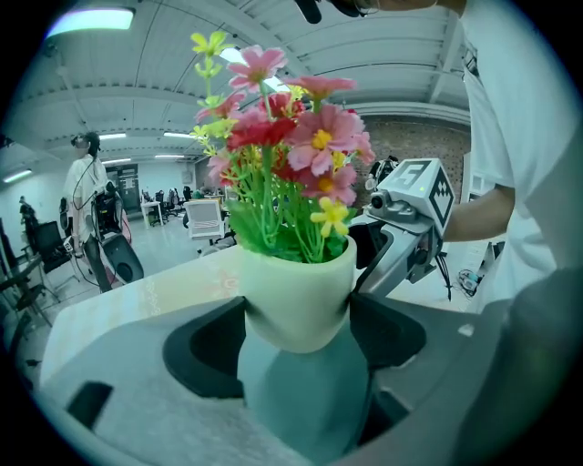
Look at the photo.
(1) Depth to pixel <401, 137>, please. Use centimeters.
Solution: About 187.0 centimeters from the camera.
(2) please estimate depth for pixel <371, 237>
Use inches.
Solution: It's 7.5 inches away.
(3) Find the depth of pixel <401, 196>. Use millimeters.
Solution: I'd estimate 146 millimeters.
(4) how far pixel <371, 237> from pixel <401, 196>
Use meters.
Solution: approx 0.072 meters
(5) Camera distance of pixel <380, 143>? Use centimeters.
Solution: I'd say 210.8 centimeters.
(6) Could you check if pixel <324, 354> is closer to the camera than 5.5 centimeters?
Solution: no
